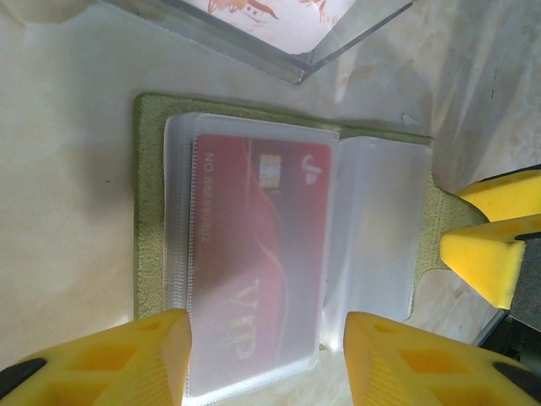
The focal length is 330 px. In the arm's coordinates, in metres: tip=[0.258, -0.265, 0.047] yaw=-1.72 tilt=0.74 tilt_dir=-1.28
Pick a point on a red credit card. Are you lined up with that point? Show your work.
Red credit card: pixel (254, 245)
Spot straight below the gripper: (226, 301)
Offset right in the picture ≈ 0.010 m
Offset up in the picture ≈ 0.018 m
Picture right, in the arm's axes = (cos(yaw), sin(yaw)) = (cos(-1.72), sin(-1.72)) = (-0.149, -0.989)
Picture up, in the arm's axes = (-sin(yaw), cos(yaw)) = (0.989, -0.149)
Move = offset right × picture right + offset up × picture up = 0.010 × (-0.149, -0.989) + 0.018 × (0.989, -0.149) = (0.016, -0.013) m
New position = tip + move = (0.258, -0.265) + (0.016, -0.013) = (0.274, -0.278) m
Distance to move = √(0.016² + (-0.013)²) = 0.021 m
Lined up (within 0.02 m)? 0.021 ≥ 0.02, so no
